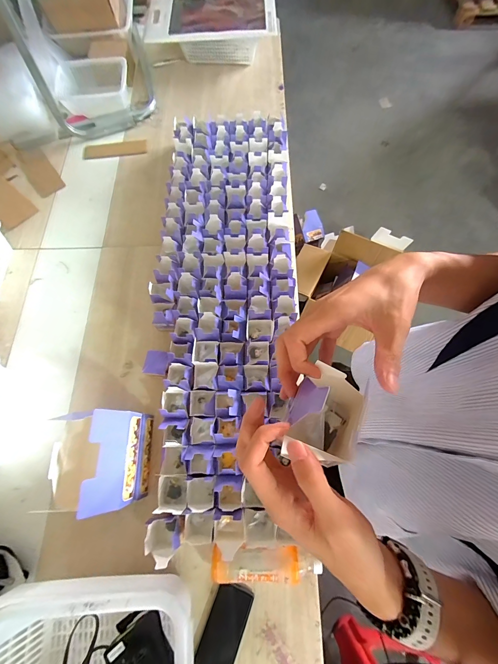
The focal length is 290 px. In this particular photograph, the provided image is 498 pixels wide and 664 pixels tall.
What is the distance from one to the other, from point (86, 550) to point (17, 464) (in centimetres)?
26.8

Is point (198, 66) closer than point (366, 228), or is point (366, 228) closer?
point (198, 66)

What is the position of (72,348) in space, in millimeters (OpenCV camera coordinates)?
(-510, 47, 839)

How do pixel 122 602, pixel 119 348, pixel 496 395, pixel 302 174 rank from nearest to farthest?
pixel 496 395 → pixel 122 602 → pixel 119 348 → pixel 302 174

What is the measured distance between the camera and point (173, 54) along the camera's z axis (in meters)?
1.159

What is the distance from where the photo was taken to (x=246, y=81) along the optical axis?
1.090 m

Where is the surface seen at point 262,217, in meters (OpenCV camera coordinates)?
(0.037, -0.319, 0.809)

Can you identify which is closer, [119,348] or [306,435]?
[306,435]

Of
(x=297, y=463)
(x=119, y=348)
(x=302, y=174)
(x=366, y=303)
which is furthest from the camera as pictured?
(x=302, y=174)

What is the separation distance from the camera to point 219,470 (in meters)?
0.625

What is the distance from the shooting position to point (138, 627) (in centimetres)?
41.9

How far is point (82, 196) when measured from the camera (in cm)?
100.3

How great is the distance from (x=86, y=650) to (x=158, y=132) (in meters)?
1.388

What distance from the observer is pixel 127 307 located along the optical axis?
82.8cm

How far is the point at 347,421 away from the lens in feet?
0.920

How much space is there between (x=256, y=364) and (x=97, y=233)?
27.64 inches

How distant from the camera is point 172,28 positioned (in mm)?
1143

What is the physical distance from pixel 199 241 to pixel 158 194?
40.6 centimetres

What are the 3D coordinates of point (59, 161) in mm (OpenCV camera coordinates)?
(-688, -619, 1052)

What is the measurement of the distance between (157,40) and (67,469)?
1484 millimetres

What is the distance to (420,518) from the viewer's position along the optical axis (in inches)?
12.21

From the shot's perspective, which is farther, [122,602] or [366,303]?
[122,602]

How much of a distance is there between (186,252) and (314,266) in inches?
28.06
